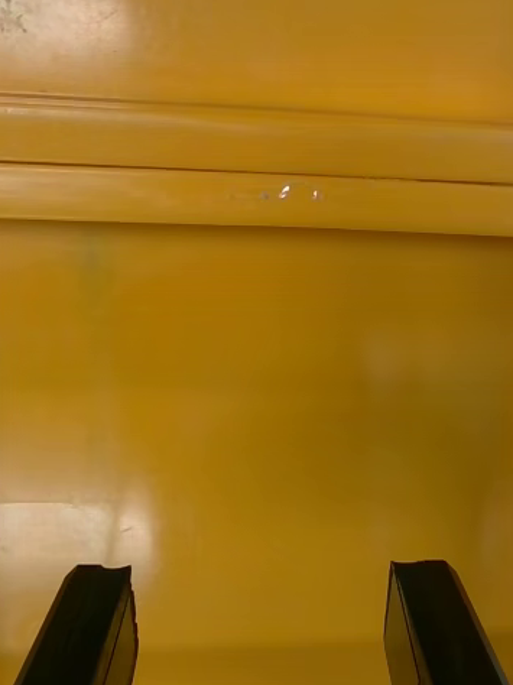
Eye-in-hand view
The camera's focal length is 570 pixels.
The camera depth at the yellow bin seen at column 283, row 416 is 10 in.
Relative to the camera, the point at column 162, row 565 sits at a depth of 11 in.
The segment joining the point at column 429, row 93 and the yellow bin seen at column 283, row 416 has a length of 6 in.
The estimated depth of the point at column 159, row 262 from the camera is 9 in.
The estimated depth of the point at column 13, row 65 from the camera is 8 in.
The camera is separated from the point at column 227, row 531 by 11 in.
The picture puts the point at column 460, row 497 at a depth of 11 in.
